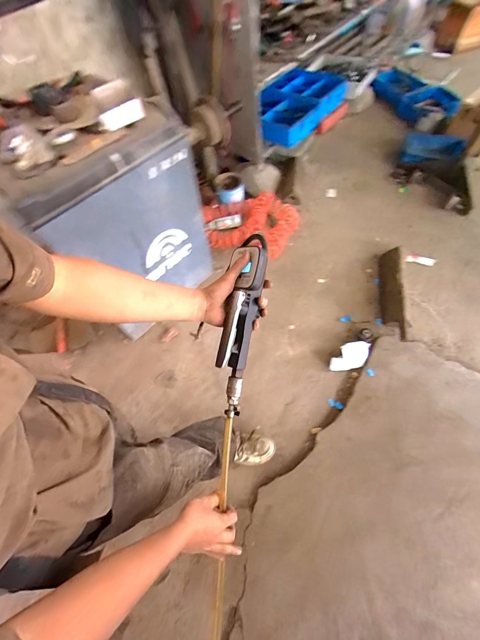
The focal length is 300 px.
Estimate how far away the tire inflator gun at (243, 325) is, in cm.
54.8
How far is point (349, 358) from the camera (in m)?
1.326
